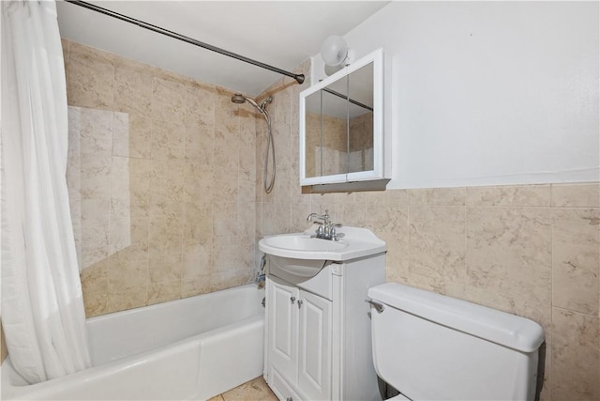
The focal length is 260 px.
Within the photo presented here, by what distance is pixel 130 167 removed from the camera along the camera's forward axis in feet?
5.98

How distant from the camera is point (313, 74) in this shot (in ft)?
5.82

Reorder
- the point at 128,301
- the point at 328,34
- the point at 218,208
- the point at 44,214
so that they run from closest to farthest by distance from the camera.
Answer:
the point at 44,214 → the point at 328,34 → the point at 128,301 → the point at 218,208

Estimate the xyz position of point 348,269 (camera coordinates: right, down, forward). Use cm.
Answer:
(21, 31, 113)

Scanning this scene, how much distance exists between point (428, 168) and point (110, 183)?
196cm

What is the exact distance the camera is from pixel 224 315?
2.11m

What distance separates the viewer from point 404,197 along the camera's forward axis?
1.23 meters

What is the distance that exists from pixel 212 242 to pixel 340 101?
1.51 meters

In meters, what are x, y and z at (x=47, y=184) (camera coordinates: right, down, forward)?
(-1.13, -0.07, 1.15)

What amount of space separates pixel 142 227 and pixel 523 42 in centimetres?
227

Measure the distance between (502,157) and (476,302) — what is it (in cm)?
55

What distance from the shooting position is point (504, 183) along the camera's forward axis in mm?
924

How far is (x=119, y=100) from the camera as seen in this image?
178cm

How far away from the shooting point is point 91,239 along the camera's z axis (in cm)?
170

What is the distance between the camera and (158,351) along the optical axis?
1.29 metres

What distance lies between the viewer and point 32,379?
3.74 feet

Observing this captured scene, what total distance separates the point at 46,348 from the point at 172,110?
1.59 meters

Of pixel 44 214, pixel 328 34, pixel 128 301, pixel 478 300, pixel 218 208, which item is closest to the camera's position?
pixel 478 300

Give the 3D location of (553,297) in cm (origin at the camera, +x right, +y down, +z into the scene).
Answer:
(81, 31, 82)

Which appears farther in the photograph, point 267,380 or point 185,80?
point 185,80

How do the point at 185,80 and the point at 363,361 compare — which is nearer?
the point at 363,361

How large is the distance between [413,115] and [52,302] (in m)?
1.87

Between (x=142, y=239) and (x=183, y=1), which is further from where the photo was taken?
(x=142, y=239)
